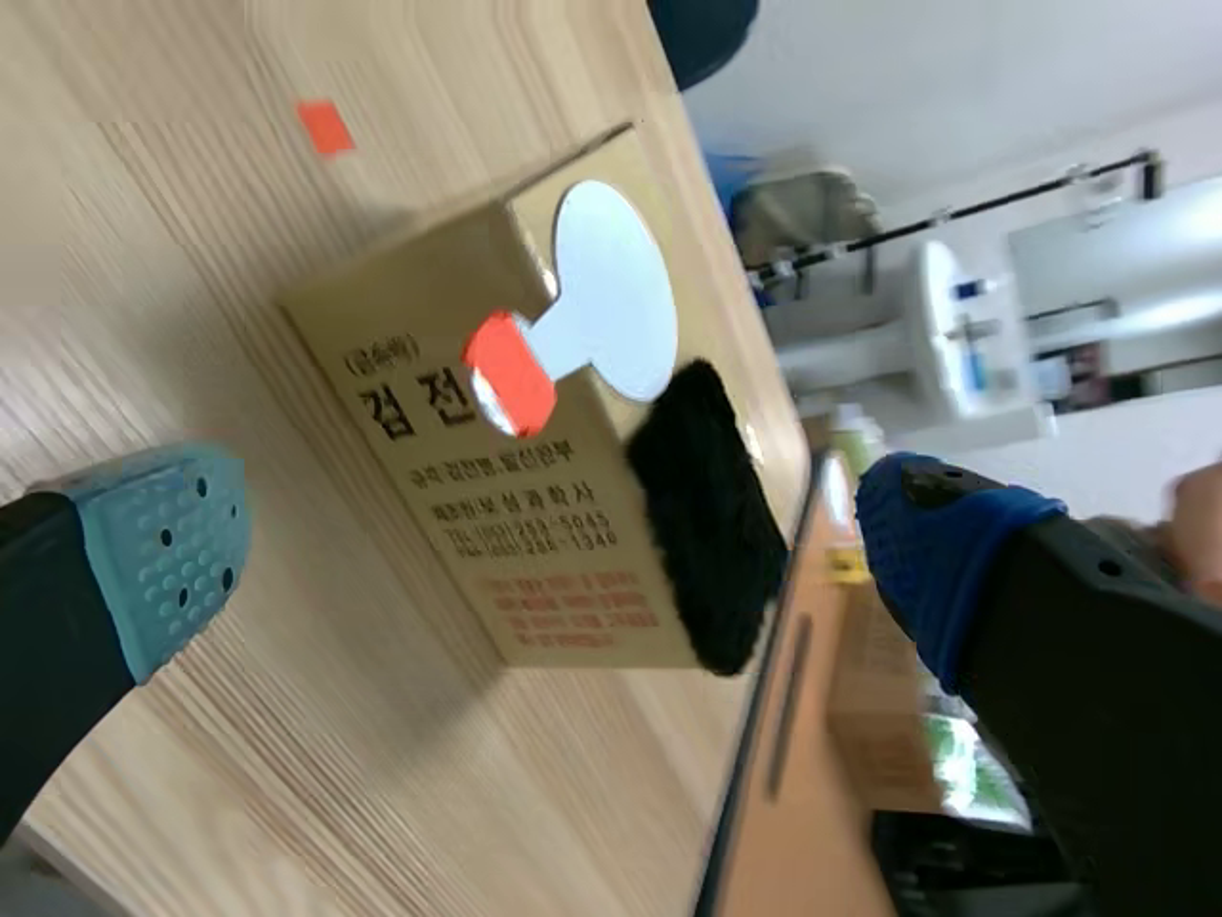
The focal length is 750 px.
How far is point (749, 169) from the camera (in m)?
2.056
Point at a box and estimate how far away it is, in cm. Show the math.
Position in the image: (875, 698)
Opposite edges: (857, 586), (892, 808)
Size in the image = sqrt((892 - 857)^2 + (808 - 586)^2) = 225 px
Physical size: about 20.4 cm
Depth = focal length * physical size / size in the image = 750 * 20.4 / 225 = 68.0 cm
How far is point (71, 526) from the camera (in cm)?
8.1
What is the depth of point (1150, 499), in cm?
212.5
